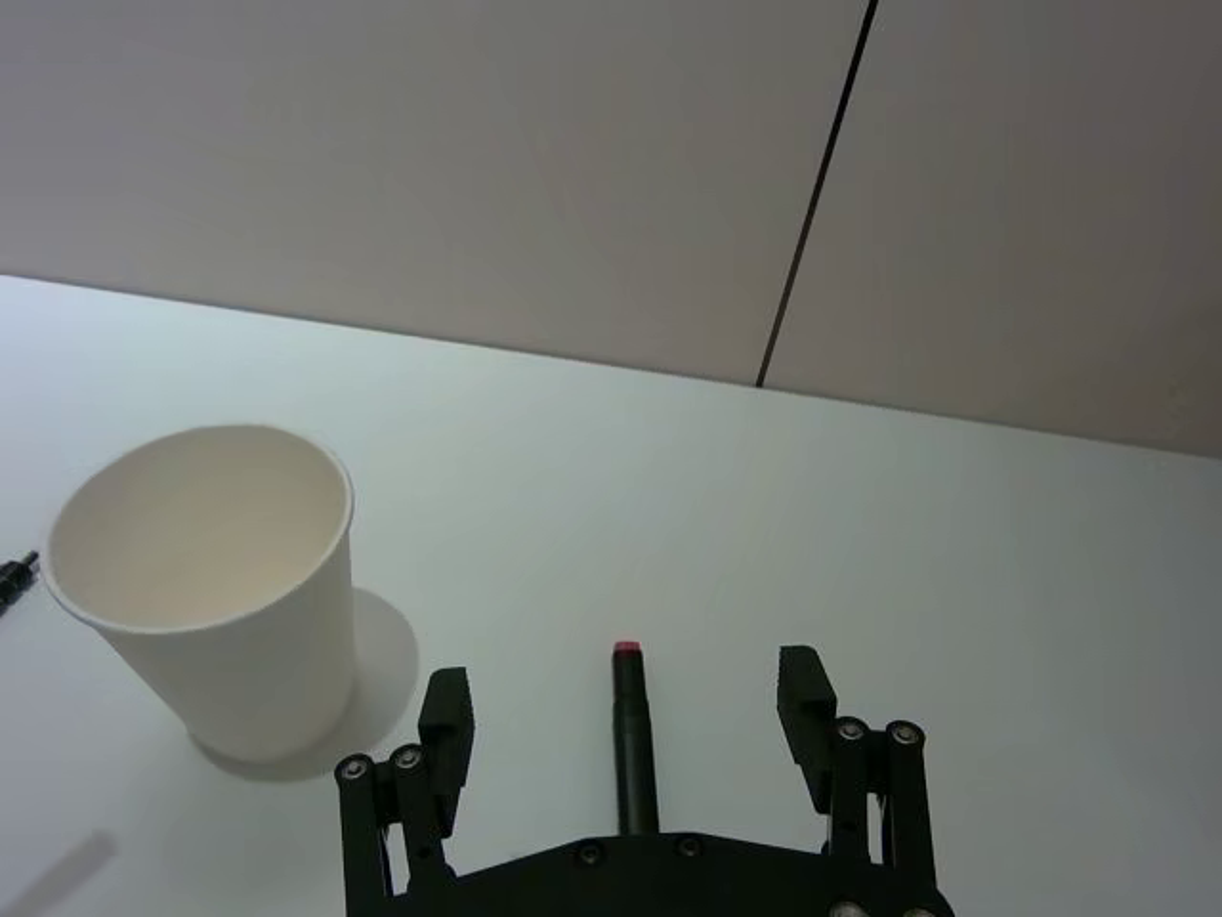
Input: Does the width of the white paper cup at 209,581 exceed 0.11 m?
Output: No
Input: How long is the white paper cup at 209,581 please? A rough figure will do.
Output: 0.12 m
